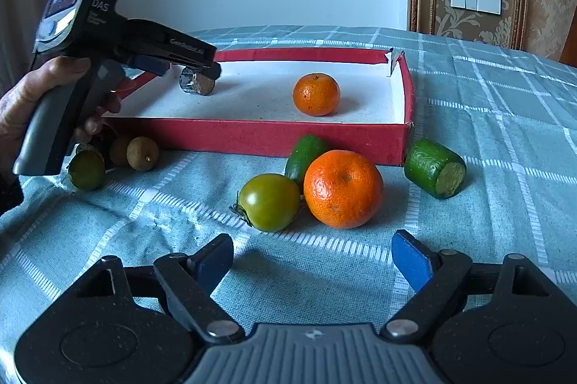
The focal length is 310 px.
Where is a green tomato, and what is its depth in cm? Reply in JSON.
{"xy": [267, 203], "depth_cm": 15.6}
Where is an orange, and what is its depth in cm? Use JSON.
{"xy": [344, 187], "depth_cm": 15.5}
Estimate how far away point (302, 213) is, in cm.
18.0
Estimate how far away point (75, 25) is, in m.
0.13
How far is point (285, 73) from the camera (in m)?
0.37
